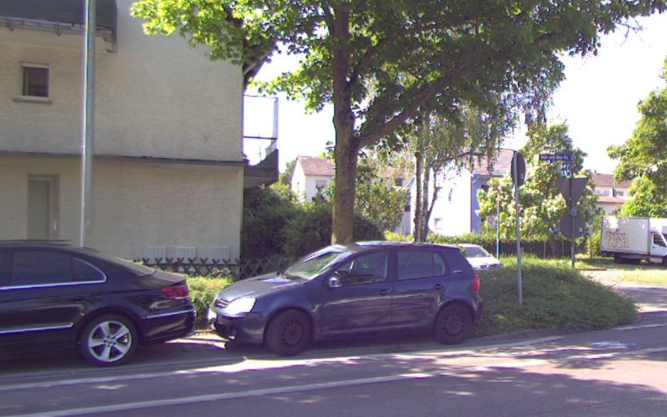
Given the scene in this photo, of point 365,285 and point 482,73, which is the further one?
point 482,73

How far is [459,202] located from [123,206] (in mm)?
44395

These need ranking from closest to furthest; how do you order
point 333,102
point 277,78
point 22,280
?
point 22,280 → point 333,102 → point 277,78

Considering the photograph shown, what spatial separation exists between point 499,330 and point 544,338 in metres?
1.00

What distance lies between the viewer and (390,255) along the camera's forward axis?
10.2 m

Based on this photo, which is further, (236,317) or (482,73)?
(482,73)

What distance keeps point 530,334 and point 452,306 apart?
1426 millimetres

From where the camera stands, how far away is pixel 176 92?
18739 millimetres

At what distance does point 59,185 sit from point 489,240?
3647cm

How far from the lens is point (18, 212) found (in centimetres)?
1777

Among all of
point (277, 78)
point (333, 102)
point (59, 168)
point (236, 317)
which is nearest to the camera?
point (236, 317)

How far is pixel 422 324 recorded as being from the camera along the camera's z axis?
1028 cm

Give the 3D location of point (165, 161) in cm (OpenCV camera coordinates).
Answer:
(-416, -112, 1832)

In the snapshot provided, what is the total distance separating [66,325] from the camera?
8756 millimetres

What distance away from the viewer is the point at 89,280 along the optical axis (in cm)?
875

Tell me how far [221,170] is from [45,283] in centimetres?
1048

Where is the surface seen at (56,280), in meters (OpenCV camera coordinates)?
(-3.21, 0.82, 8.70)

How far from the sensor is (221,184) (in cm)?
1892

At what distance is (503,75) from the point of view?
520 inches

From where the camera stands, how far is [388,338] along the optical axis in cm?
1018

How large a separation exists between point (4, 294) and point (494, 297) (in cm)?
756

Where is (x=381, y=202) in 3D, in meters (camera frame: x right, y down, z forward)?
(1.81, -0.22, 25.10)

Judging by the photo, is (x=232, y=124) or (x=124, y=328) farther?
(x=232, y=124)
